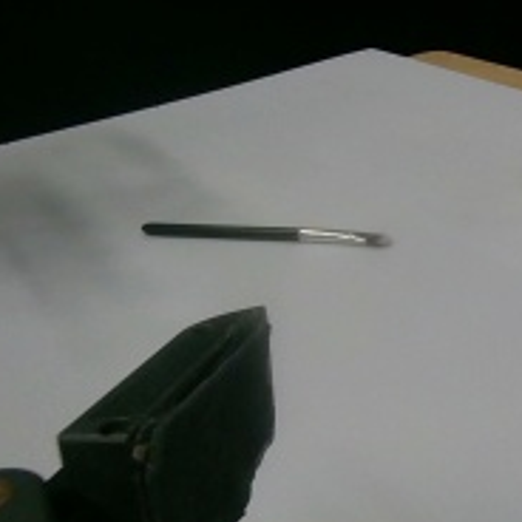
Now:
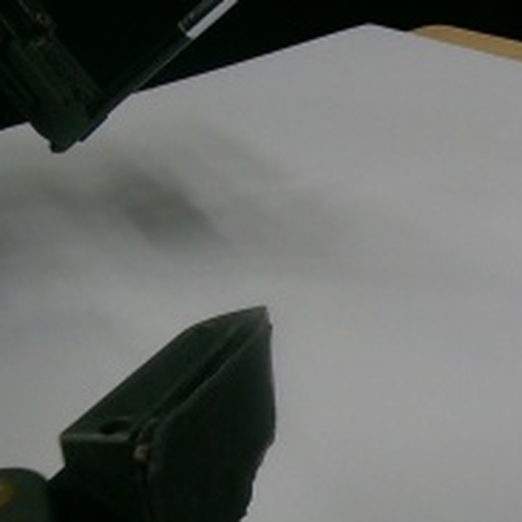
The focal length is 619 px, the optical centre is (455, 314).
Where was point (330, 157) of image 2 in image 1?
[331, 179]
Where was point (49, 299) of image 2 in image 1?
[49, 312]
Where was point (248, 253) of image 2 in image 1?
[248, 272]
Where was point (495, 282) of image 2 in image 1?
[492, 306]
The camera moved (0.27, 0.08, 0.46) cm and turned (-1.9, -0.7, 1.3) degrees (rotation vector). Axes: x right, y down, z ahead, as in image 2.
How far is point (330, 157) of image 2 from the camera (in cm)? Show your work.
Same point in image 1: (331, 179)
Lens distortion: small
Corrected for the turn = (331, 179) rotated by (1.9, 0.7, -1.3) degrees = (335, 160)
Disparity in x = 335 - 330 = 5 px, too small to triangulate
Depth by eye ~ 42.0 cm
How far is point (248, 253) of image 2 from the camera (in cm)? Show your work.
Same point in image 1: (248, 272)
Lens distortion: small
Corrected for the turn = (248, 272) rotated by (1.9, 0.7, -1.3) degrees = (255, 256)
Disparity in x = 255 - 248 = 7 px, too small to triangulate
Depth by eye ~ 33.2 cm
